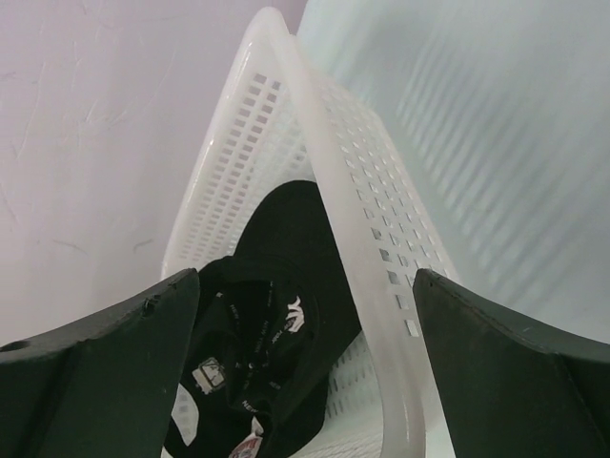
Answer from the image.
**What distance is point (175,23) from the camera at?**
It's 0.415 m away.

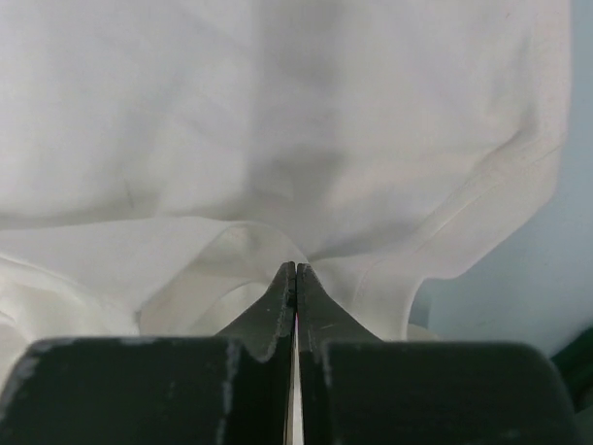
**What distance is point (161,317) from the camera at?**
It's 0.153 m away.

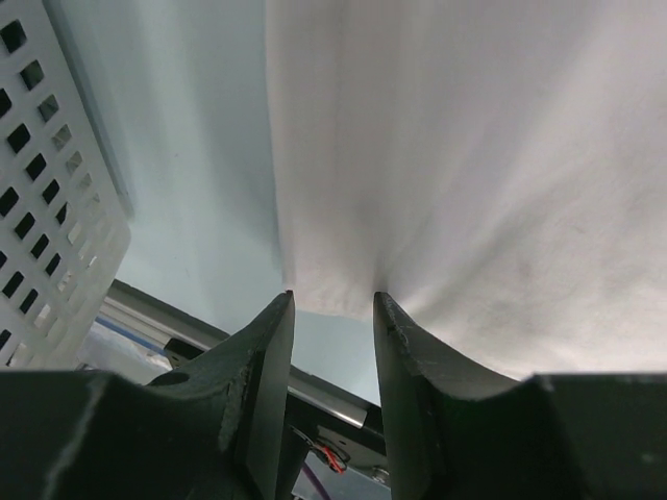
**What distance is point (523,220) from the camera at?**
It's 0.105 m away.

